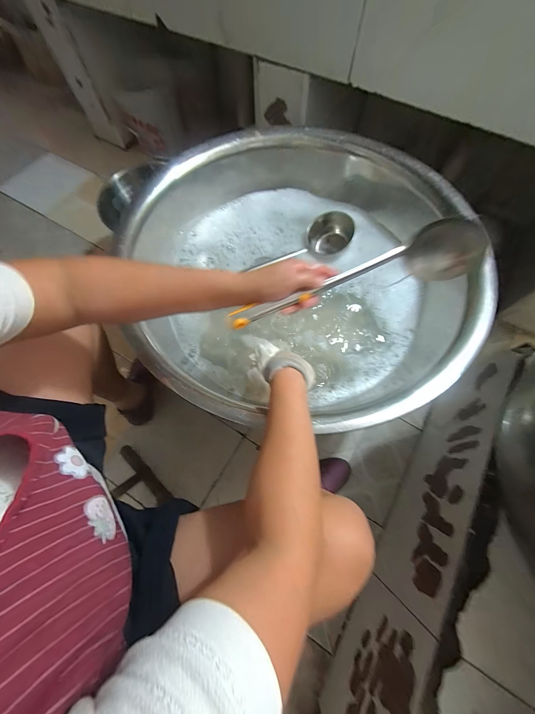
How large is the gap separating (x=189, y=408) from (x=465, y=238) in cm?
73.1

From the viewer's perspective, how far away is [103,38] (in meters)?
0.825

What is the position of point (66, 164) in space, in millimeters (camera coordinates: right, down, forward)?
(-879, -838, 1161)

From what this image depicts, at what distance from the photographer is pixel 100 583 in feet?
0.641

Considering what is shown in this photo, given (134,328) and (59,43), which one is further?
(59,43)

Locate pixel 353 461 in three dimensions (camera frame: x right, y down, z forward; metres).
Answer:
(0.250, 0.304, 0.727)

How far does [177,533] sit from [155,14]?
4.089ft

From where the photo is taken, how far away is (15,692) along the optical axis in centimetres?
12.5

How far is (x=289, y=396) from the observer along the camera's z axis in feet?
1.105

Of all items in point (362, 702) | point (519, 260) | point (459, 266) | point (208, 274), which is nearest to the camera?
point (208, 274)

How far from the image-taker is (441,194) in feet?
1.921

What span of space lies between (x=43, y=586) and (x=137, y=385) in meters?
0.585

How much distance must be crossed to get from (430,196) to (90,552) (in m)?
0.853

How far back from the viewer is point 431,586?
1.387ft

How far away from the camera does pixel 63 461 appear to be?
0.786 ft

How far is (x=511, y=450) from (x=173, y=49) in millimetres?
1473

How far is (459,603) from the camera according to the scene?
1.254ft

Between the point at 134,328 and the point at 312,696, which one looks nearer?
the point at 134,328

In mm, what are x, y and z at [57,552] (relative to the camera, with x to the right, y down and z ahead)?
(-153, 143, 184)

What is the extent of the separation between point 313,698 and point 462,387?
0.787m

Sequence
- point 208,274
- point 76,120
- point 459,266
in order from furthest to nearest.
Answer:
point 76,120 > point 459,266 > point 208,274

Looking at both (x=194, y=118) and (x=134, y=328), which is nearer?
(x=134, y=328)

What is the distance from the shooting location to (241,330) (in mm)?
609
